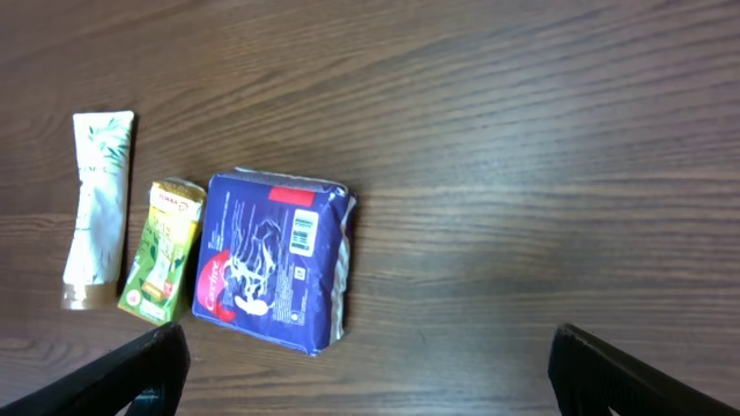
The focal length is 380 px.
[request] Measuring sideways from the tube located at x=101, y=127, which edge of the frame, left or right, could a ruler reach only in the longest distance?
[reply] Right.
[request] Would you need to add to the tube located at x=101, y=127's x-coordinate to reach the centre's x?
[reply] Yes.
